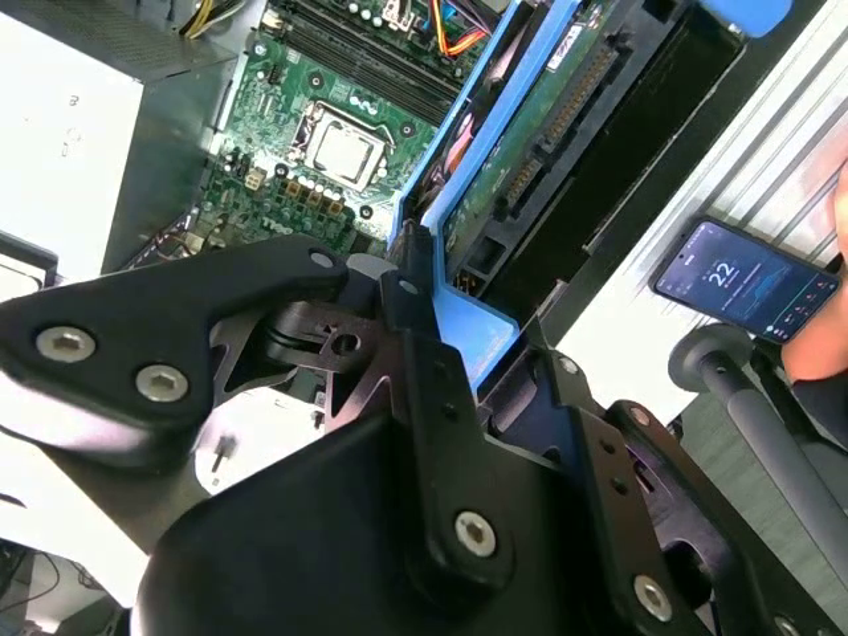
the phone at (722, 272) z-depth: 0.461 metres
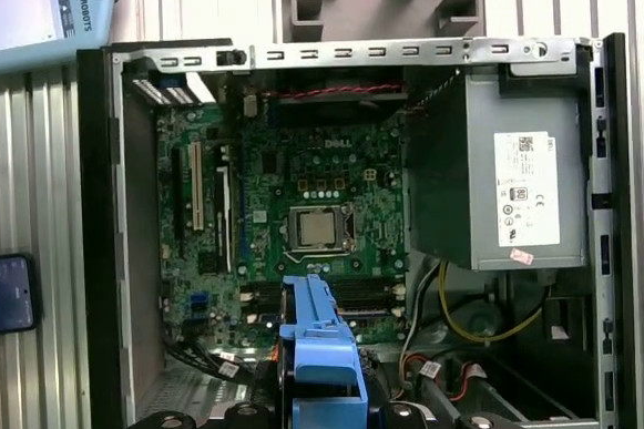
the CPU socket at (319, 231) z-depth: 0.434 metres
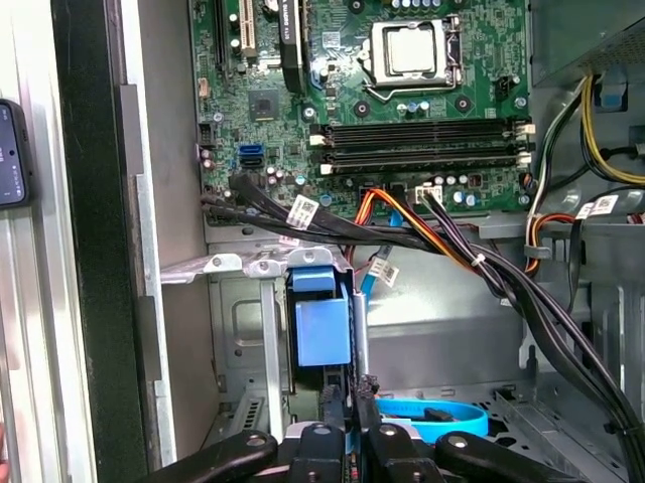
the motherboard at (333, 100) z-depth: 0.291 metres
